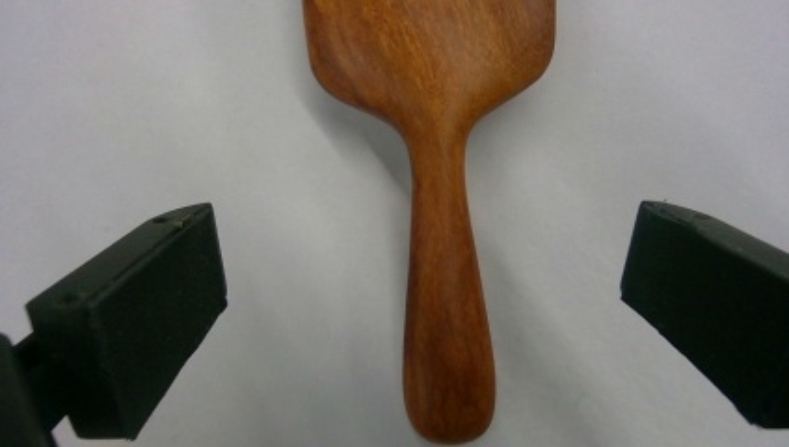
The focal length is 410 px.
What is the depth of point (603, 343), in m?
0.145
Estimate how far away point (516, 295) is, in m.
0.149
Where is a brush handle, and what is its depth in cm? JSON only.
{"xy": [447, 362], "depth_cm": 12.7}
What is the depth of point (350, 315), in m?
0.150
